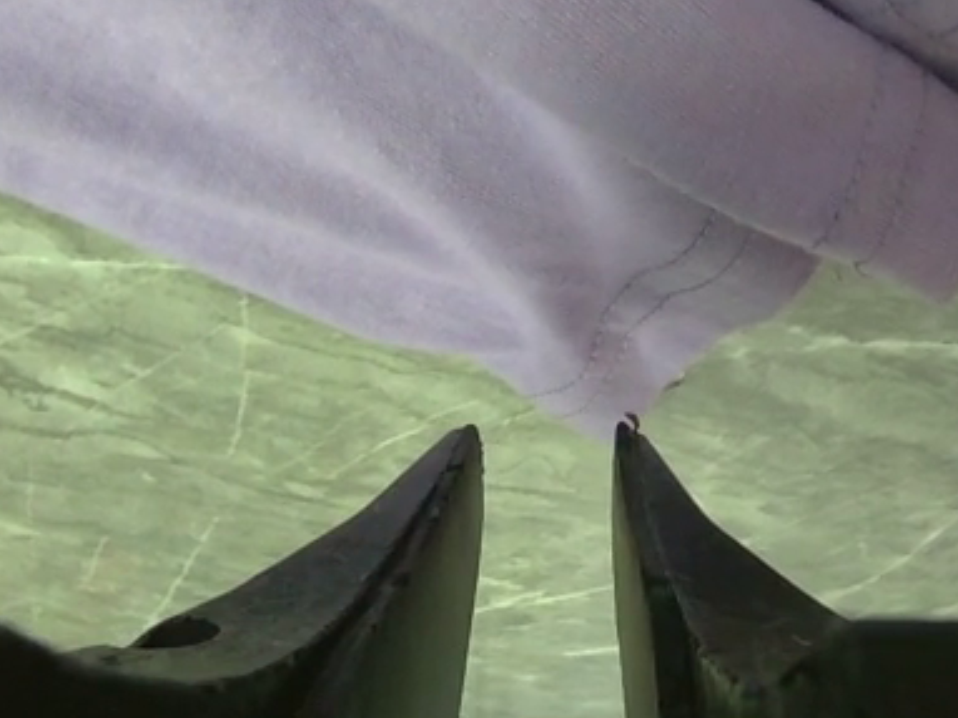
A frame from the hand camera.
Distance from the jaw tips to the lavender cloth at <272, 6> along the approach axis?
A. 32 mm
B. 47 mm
A. 32 mm

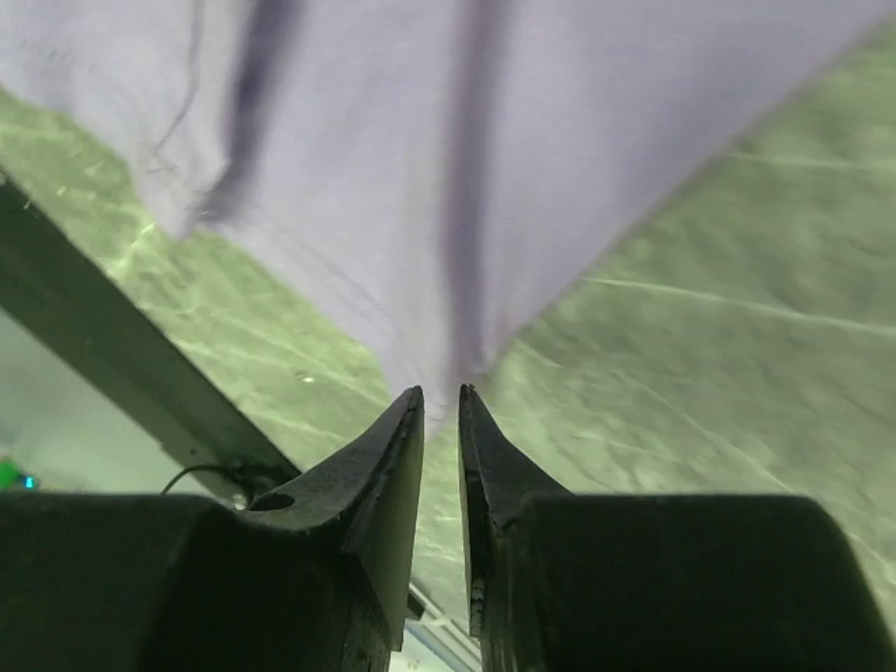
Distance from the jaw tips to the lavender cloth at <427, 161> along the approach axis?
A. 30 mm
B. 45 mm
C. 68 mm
B. 45 mm

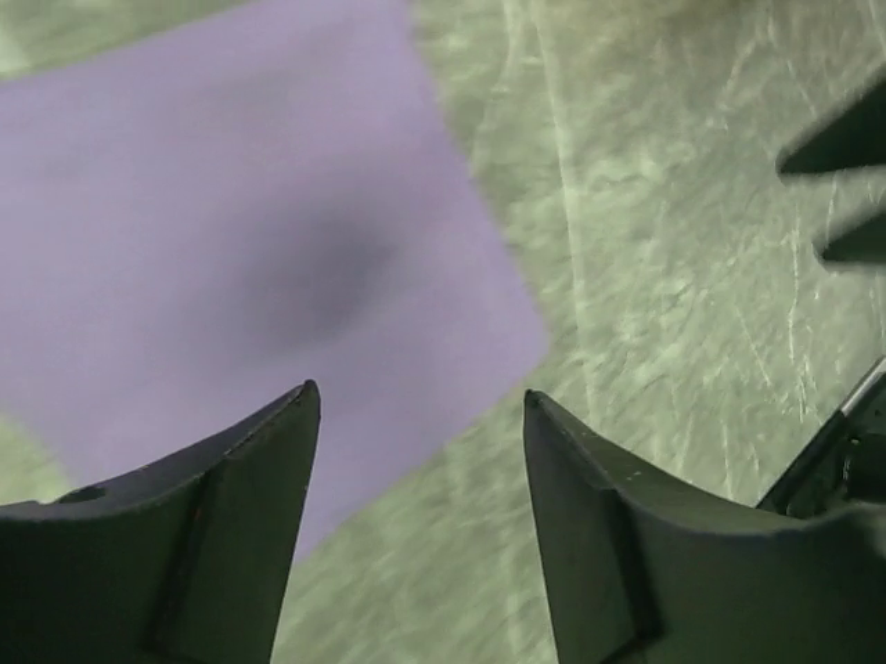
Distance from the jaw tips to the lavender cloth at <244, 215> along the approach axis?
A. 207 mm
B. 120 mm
B. 120 mm

